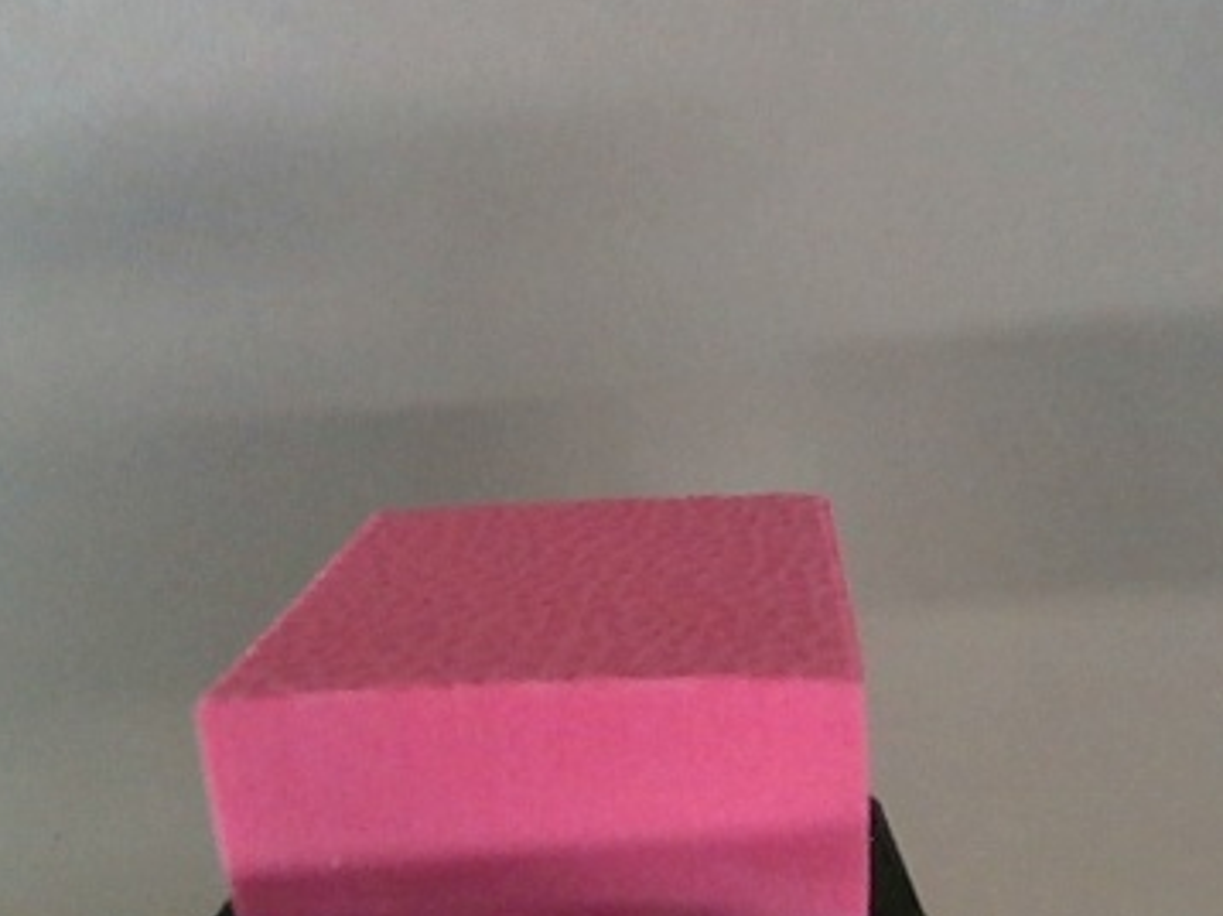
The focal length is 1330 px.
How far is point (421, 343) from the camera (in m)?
0.29
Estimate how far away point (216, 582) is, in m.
0.31
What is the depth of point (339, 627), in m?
0.13
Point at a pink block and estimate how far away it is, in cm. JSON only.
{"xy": [538, 763], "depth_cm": 10.9}
